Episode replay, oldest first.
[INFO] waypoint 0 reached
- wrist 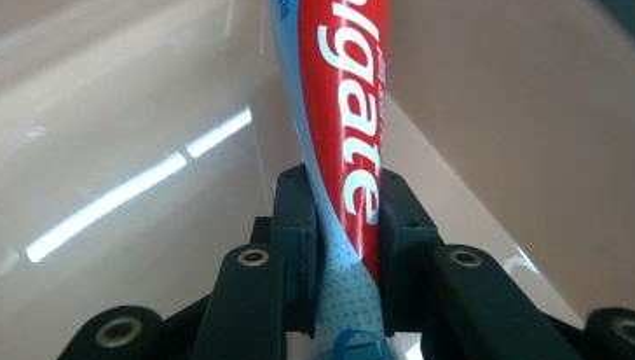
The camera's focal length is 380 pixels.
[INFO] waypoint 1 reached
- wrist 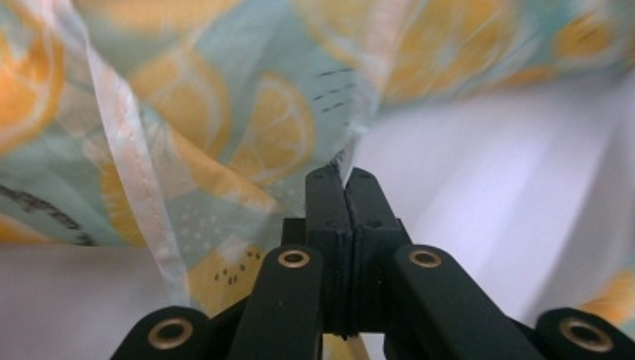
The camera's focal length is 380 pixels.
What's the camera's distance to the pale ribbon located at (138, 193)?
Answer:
10.8 centimeters
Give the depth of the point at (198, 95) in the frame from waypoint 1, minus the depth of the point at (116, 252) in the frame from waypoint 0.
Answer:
2.6 centimeters
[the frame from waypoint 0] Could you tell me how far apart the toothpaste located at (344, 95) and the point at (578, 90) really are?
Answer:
6.3 centimeters
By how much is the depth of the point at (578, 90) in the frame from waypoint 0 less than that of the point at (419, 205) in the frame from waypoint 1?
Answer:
4.9 centimeters
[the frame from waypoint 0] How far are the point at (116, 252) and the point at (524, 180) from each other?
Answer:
14.1 centimeters
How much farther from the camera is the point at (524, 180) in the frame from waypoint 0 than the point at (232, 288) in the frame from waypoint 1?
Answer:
2.6 centimeters
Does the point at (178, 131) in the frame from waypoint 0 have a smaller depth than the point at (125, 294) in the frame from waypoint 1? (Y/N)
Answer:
N
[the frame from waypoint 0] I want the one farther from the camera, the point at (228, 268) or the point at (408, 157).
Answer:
the point at (408, 157)
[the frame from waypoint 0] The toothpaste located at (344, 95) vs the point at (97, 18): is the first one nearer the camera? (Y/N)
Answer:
Y
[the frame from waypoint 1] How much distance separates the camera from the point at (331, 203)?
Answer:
9.3 centimeters
